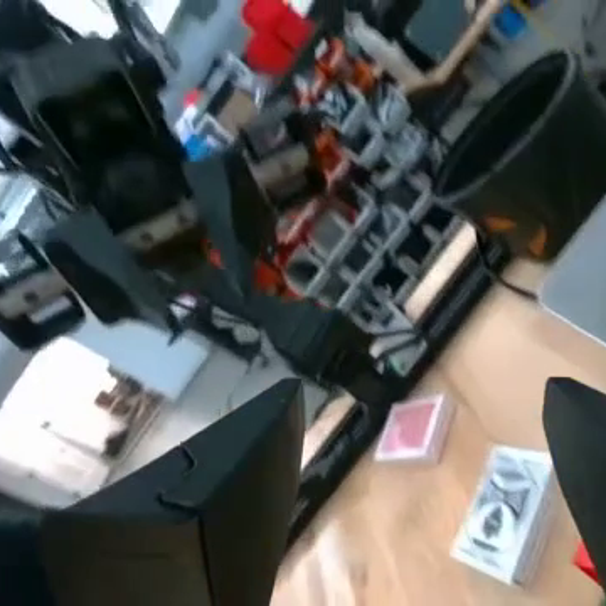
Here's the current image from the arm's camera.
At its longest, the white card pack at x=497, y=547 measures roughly 3.5 inches.
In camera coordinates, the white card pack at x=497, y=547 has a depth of 14.7 inches.
